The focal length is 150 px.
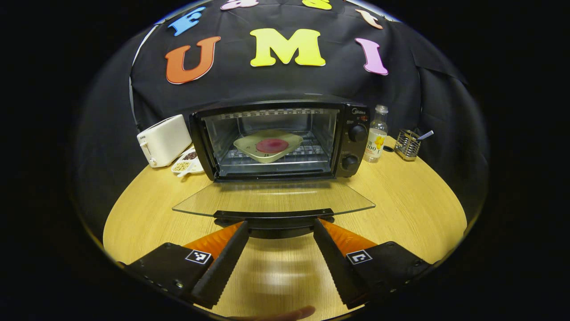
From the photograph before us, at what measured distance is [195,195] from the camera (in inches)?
10.95

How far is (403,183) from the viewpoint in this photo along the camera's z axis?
0.897 ft

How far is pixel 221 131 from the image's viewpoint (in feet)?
0.995

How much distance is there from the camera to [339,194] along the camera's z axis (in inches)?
10.86

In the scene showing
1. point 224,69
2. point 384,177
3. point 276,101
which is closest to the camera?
point 276,101

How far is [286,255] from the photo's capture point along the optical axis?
0.169 meters

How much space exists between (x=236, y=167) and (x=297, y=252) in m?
0.229

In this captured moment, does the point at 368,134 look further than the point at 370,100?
No

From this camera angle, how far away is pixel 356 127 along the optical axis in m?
0.215

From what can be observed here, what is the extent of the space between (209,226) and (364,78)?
844mm

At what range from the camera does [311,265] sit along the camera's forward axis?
5.89 inches

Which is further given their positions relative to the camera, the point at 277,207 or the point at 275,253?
the point at 277,207

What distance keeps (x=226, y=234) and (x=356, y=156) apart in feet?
0.863

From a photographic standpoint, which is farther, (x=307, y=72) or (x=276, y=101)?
(x=307, y=72)

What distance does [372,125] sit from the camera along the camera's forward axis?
317 mm

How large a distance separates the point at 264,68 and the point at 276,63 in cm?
5.5

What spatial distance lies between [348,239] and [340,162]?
0.654 feet

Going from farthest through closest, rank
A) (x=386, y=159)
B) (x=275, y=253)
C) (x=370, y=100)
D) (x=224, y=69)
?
(x=370, y=100)
(x=224, y=69)
(x=386, y=159)
(x=275, y=253)

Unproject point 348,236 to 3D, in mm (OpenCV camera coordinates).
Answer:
(57, 73, 99)

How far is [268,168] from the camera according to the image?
300mm

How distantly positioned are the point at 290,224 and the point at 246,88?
1.928 feet

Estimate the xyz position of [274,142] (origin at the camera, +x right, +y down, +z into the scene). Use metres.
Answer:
(-0.021, -0.059, 0.353)

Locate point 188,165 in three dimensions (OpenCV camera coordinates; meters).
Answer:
(-0.290, 0.007, 0.364)
